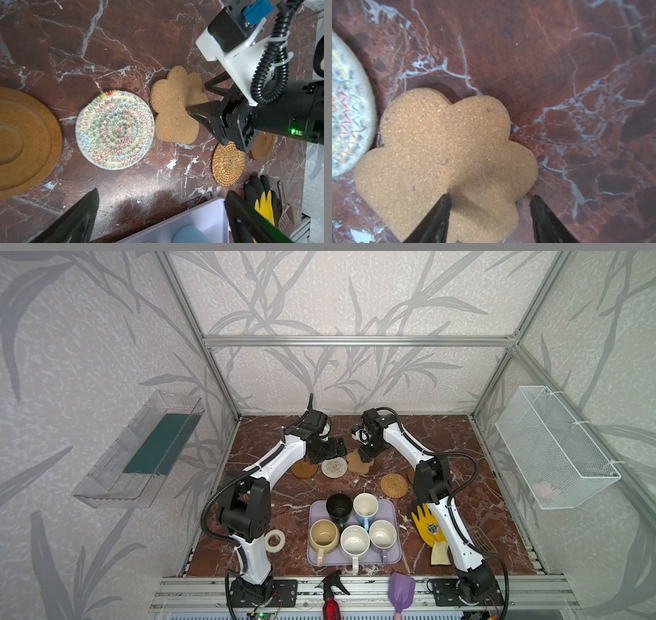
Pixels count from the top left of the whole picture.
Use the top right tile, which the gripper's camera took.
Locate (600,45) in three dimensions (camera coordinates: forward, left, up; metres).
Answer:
(0.082, -0.061, 0.041)

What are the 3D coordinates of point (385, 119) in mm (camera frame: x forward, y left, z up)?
(84, 69, 1)

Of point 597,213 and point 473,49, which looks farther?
point 597,213

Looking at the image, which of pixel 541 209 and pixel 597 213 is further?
pixel 597 213

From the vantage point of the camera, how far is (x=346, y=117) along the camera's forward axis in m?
0.085

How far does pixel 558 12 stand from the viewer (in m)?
0.079

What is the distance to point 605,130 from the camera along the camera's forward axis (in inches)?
3.59

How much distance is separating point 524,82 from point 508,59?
16 millimetres

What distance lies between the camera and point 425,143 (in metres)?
0.086

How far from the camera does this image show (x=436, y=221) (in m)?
0.069

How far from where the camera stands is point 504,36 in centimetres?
8.1

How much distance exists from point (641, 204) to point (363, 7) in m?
0.218

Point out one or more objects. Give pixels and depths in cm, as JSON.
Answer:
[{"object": "flower coaster", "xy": [446, 147], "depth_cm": 8.7}]

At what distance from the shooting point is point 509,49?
3.26 inches

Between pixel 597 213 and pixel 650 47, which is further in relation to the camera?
pixel 597 213

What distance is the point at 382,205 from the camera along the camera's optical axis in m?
0.097

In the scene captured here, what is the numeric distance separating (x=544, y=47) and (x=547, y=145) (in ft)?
0.190
